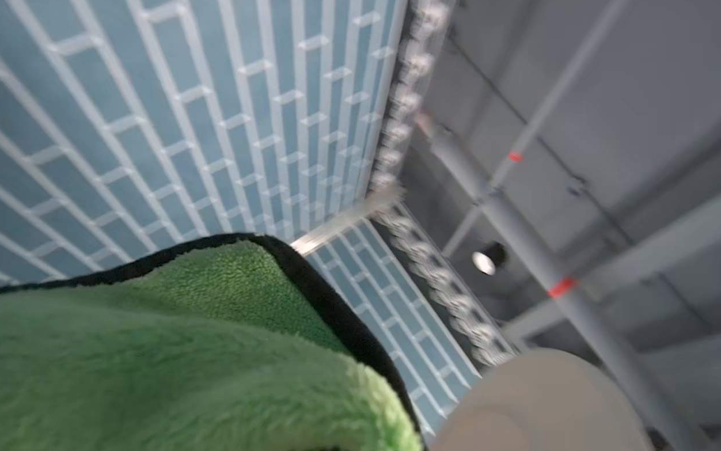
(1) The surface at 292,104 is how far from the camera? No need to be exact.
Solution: Roughly 0.58 m
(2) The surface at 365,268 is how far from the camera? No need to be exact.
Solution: Roughly 0.97 m
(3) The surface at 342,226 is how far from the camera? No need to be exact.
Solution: Roughly 1.00 m
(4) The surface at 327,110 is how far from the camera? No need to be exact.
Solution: Roughly 0.64 m
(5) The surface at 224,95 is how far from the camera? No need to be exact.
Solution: Roughly 0.49 m
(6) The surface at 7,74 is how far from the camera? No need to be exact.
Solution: Roughly 0.33 m
